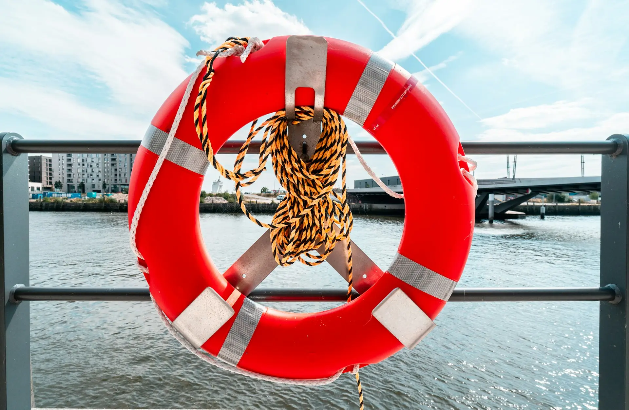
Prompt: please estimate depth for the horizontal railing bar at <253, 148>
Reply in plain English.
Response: From the viewpoint of this photo, the horizontal railing bar at <253, 148> is 104.5 centimetres away.

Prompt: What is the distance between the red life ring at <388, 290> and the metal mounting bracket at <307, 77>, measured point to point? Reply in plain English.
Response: The red life ring at <388, 290> and the metal mounting bracket at <307, 77> sit about 50.7 centimetres from each other.

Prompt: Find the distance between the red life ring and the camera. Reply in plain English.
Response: Along the camera's viewing axis, the red life ring is 96.3 centimetres out.

